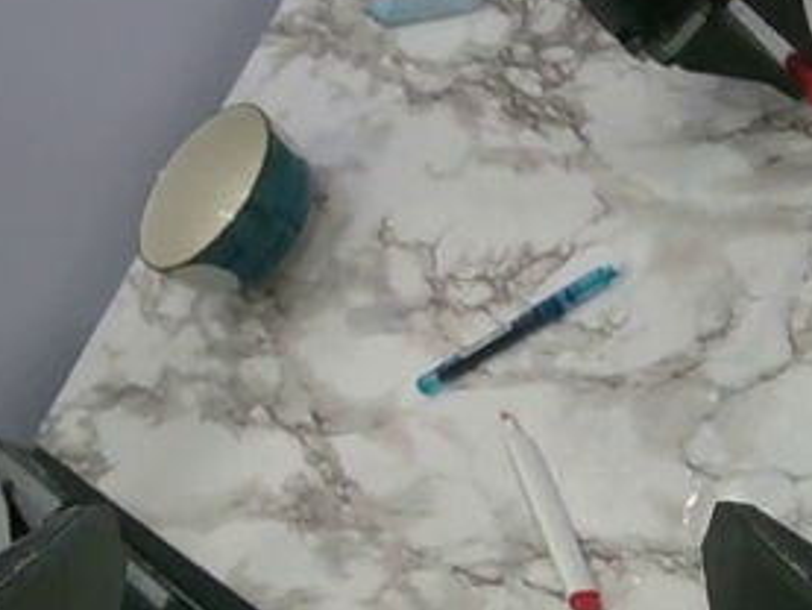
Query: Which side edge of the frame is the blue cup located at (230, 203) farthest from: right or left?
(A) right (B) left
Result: (A)
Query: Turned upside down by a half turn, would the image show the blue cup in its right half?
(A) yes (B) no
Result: (A)
